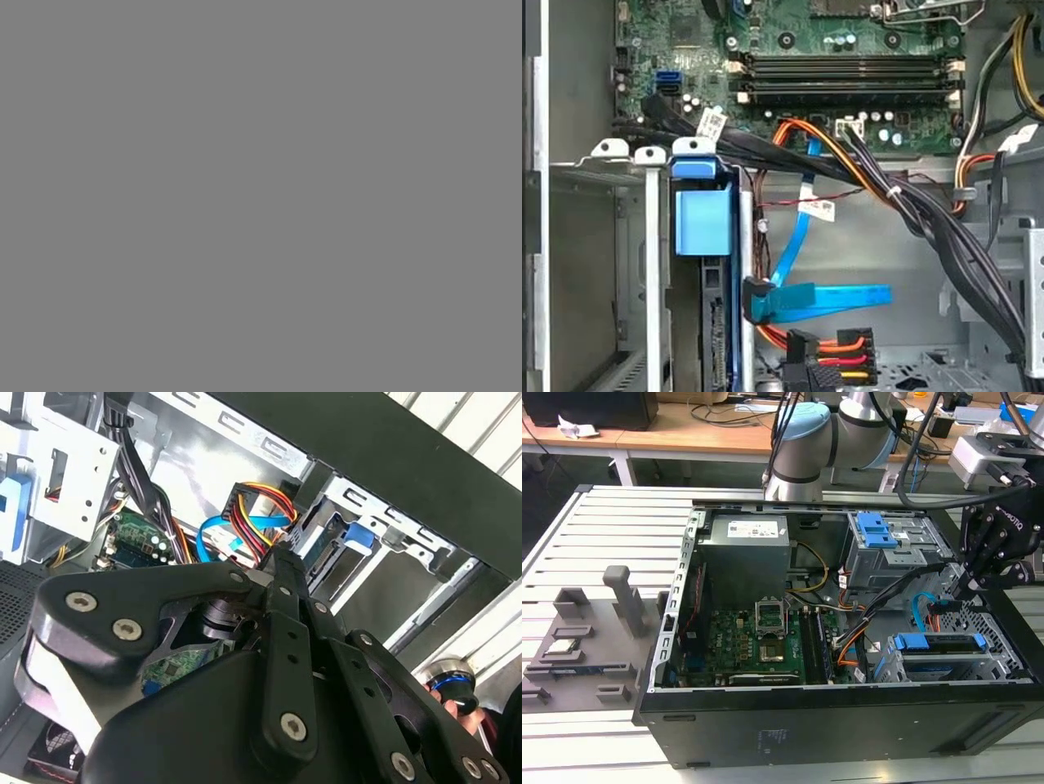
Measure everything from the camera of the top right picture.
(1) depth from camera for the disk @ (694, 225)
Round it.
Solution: The camera is 19 centimeters from the disk @ (694, 225).
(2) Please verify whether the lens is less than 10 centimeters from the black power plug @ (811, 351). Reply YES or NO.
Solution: NO
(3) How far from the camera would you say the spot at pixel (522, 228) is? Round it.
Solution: 18 centimeters or so.
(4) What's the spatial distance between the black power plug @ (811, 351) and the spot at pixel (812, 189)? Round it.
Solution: Straight line: 13 centimeters.
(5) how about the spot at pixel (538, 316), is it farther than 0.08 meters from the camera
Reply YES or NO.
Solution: YES
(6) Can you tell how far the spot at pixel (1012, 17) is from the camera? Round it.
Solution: I'd estimate 34 centimeters.
